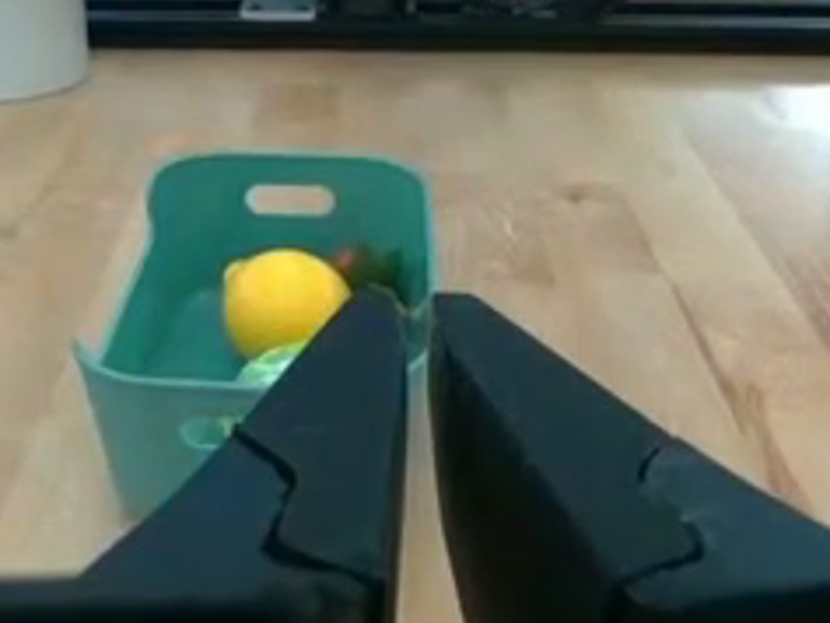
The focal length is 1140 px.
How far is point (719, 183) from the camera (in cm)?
54.9
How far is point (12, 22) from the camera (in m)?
0.649
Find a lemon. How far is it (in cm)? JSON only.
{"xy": [285, 299], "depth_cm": 37.9}
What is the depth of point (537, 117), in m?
0.635
